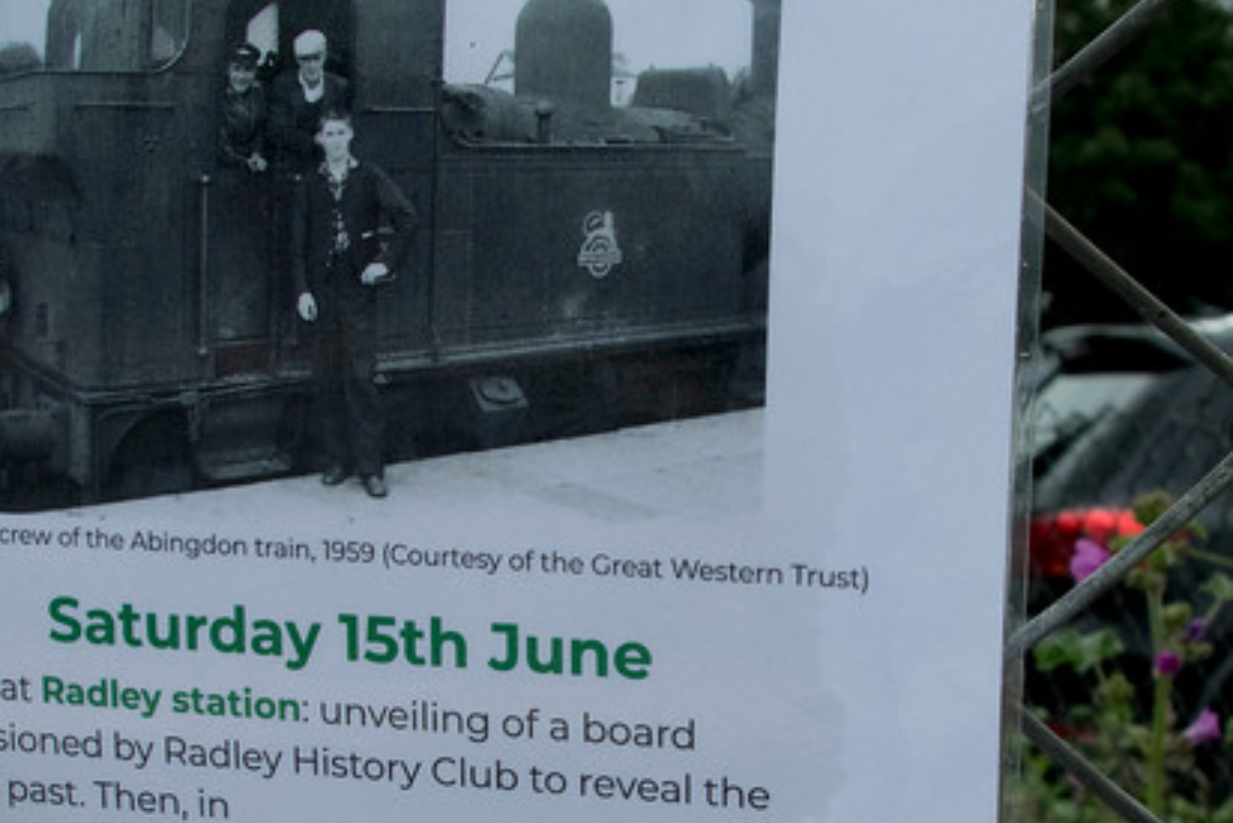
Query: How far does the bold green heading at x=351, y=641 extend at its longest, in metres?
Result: 0.10 m.
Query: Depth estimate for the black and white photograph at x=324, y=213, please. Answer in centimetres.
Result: 55 cm.
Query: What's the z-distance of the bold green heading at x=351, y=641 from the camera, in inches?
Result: 22 in.
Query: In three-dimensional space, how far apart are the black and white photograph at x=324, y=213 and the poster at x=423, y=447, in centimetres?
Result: 4 cm.
